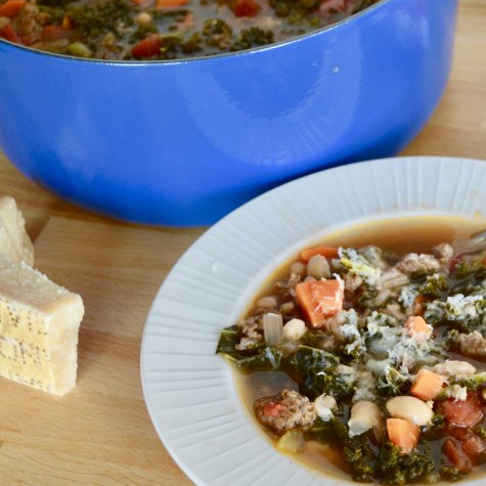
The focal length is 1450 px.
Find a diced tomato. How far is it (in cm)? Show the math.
Location: (464, 411)
Edges: (442, 413), (483, 409)
Apparent size = sqrt((483 - 442)^2 + (413 - 409)^2) = 41 px
Actual size: about 1.7 cm
Distance = focal length * actual size / apparent size = 1450 * 1.7 / 41 = 60.1 cm
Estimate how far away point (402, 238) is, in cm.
68.6
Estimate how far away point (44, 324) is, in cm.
61.8
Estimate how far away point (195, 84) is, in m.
0.639
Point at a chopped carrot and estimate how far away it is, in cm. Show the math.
Location: (319, 299)
Edges: (301, 306), (343, 291)
Apparent size = sqrt((343 - 301)^2 + (306 - 291)^2) = 45 px
Actual size: about 2.0 cm
Distance = focal length * actual size / apparent size = 1450 * 2.0 / 45 = 64.4 cm
